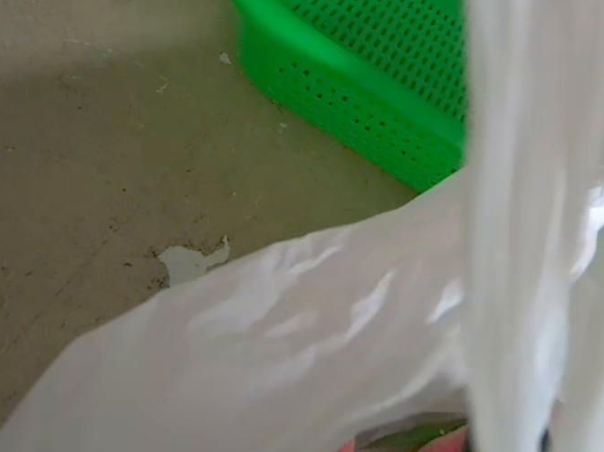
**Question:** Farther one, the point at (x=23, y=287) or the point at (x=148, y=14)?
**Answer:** The point at (x=148, y=14).

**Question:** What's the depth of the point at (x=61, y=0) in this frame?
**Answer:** 34.9 centimetres.

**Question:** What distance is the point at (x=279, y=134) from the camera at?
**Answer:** 35.8 centimetres.

